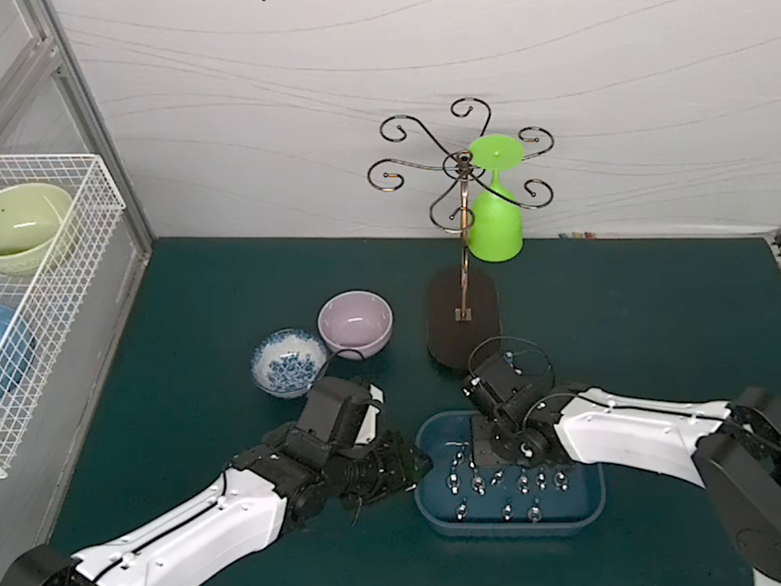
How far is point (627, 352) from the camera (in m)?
1.117
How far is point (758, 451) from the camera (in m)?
0.571
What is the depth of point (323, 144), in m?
1.096
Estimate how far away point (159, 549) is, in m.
0.494
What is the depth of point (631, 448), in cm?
60.9
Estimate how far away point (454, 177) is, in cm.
86.9
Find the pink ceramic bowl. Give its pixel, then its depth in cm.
(353, 323), 107.0 cm
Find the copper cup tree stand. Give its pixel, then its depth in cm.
(466, 300), 107.8 cm
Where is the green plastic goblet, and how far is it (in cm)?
(495, 219), 94.7 cm
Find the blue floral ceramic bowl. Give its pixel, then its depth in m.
(290, 362), 1.053 m
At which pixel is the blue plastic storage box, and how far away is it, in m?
(460, 493), 0.912 m
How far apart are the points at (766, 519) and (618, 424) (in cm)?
15.0
